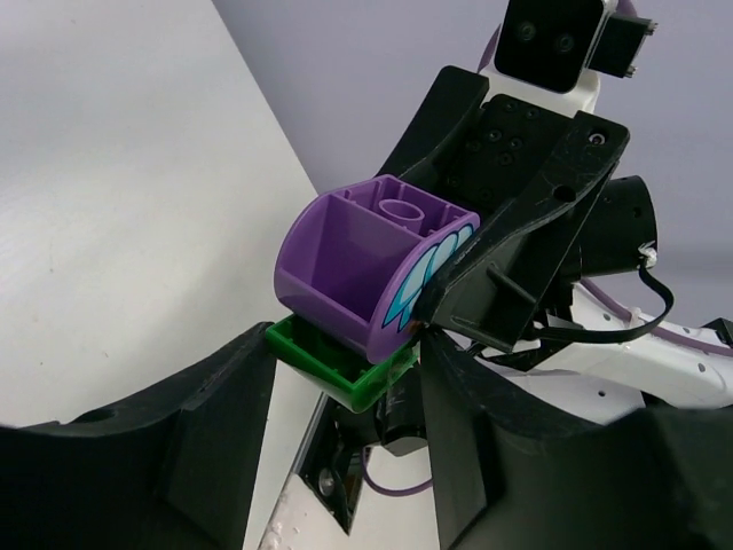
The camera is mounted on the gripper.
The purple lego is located 42 millimetres from the end effector's fingertips.
